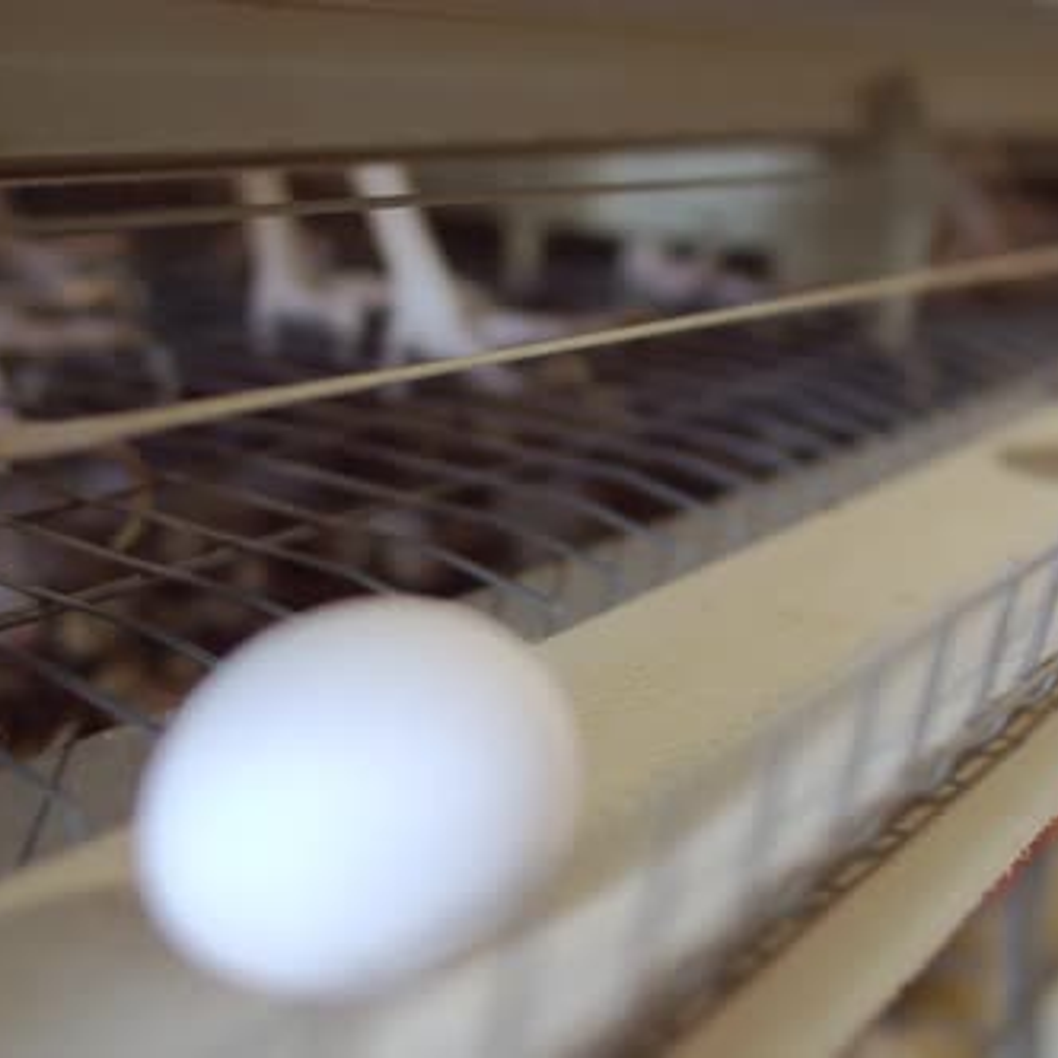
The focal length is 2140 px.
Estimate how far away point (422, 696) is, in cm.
22.9
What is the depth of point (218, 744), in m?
0.230
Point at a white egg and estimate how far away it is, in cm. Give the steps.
Location: (358, 798)
Edges: (151, 916), (559, 686)
Apparent size = sqrt((559 - 151)^2 + (916 - 686)^2) = 468 px
True size: about 5.0 cm
Distance from the camera = focal length * true size / apparent size = 2140 * 5.0 / 468 = 22.9 cm
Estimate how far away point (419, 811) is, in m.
0.226
